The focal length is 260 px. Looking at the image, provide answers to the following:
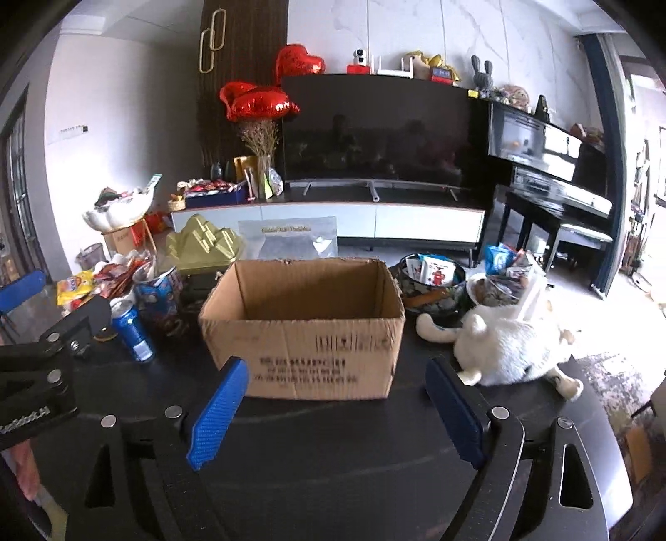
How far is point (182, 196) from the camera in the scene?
1.344 m

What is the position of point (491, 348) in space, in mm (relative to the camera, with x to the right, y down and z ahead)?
(228, 91, 321)

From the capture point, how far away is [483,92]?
110.5 cm

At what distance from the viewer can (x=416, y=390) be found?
35.6cm

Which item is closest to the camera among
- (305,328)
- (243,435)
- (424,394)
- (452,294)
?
(305,328)

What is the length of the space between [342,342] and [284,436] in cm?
16.1

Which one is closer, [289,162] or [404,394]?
[404,394]

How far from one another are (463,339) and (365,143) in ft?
4.618

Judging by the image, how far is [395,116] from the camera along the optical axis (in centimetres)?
128.3

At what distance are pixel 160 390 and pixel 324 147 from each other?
152.4cm

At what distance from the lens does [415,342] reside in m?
0.442

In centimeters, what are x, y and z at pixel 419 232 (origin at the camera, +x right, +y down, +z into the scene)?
(47.7, -31.6, 140.5)

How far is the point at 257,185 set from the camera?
1.432 metres

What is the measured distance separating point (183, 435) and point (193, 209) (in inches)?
63.71

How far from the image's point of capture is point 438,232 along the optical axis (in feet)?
4.581

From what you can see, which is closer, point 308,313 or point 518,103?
point 308,313

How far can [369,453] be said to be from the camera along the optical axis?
10.86 inches

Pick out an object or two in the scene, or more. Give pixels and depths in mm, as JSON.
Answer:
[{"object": "dark table", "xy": [354, 453], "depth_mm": 276}, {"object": "blue drink can", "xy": [131, 331], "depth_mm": 338}, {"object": "white plush toy", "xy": [512, 345], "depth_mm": 307}]
